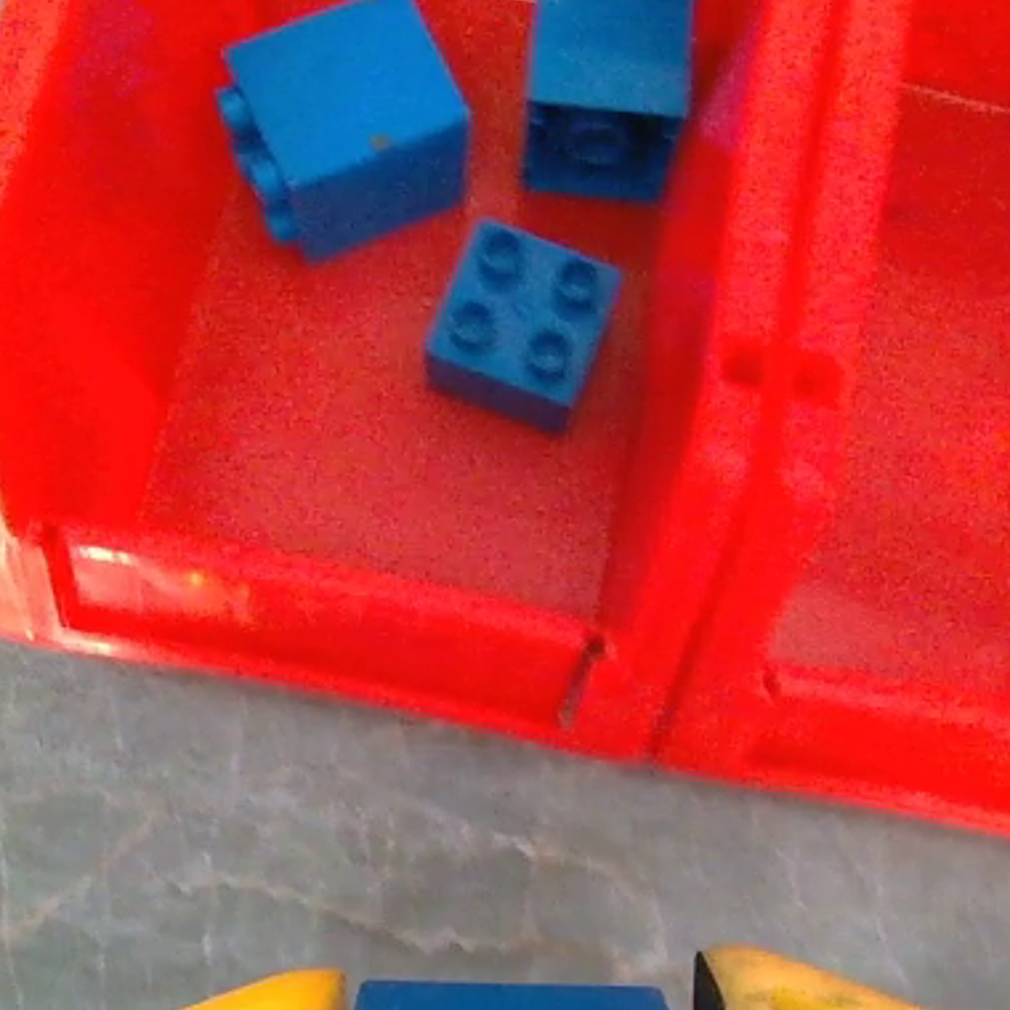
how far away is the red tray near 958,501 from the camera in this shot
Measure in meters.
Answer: From the lens, the red tray near 958,501 is about 0.228 meters away.
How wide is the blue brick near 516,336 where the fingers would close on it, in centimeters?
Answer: The blue brick near 516,336 is roughly 3.1 centimeters across.
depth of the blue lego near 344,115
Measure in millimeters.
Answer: Relative to the camera, the blue lego near 344,115 sits at a depth of 198 millimeters.
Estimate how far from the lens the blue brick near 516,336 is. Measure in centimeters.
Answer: From the lens, the blue brick near 516,336 is about 20.8 centimeters away.
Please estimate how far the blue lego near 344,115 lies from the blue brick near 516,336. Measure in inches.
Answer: Measured in 3D, the distance from the blue lego near 344,115 to the blue brick near 516,336 is 2.1 inches.
